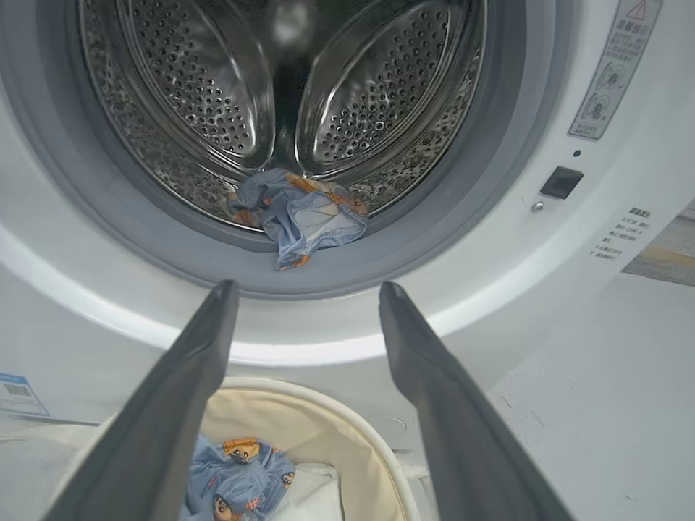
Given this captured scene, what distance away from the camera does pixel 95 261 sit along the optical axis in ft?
0.929

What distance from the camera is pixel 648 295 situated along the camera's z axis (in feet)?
3.772

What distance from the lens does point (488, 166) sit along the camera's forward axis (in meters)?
0.248

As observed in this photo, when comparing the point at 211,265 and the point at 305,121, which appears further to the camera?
the point at 305,121

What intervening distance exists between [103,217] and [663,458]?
1015mm

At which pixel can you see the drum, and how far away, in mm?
(365, 94), 567 mm

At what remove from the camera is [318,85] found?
54.4 cm

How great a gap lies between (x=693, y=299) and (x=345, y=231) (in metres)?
1.428

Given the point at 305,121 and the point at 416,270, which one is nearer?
the point at 416,270

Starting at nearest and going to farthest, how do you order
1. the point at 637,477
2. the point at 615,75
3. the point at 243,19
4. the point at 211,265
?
the point at 615,75 → the point at 211,265 → the point at 243,19 → the point at 637,477

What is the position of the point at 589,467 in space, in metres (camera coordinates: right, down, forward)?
(0.432, 0.370, 0.659)

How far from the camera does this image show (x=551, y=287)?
1.037 feet

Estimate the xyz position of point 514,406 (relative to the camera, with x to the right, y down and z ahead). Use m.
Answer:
(0.319, 0.281, 0.709)

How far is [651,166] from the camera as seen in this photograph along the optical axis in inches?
9.44

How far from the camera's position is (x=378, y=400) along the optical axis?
0.441 meters

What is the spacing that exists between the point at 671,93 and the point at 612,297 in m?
1.072

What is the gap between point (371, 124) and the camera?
1.983ft

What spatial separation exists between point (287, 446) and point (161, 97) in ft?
1.817
